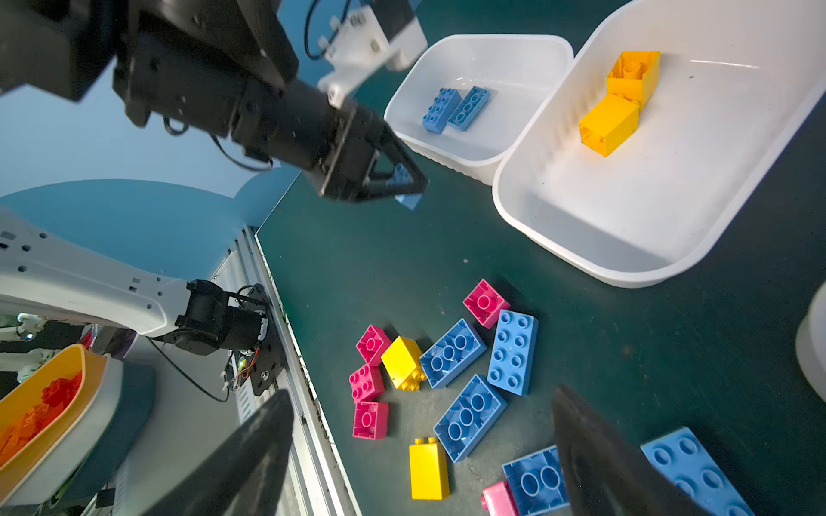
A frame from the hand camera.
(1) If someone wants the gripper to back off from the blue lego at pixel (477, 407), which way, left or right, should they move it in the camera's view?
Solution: left
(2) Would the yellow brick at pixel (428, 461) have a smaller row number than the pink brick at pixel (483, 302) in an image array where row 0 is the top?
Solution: no
